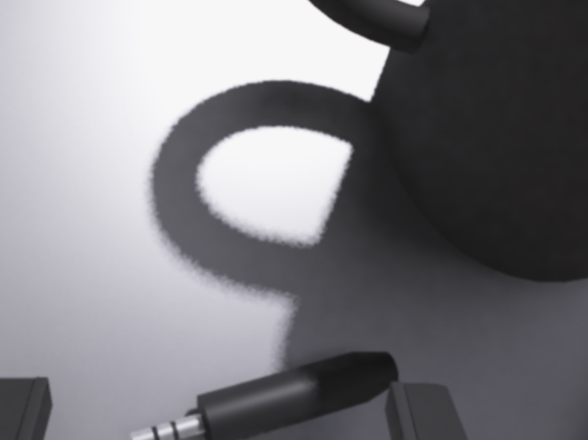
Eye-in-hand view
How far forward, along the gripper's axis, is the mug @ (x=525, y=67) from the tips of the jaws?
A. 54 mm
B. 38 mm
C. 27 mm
C. 27 mm
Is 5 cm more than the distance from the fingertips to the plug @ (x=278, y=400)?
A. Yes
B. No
A. Yes
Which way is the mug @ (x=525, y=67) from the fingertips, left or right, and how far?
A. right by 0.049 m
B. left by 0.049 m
A. right by 0.049 m
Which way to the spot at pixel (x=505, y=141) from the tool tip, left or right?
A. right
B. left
A. right
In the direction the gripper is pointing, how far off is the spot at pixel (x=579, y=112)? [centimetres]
1.7 cm
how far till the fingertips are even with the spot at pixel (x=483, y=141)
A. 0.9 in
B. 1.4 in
B. 1.4 in
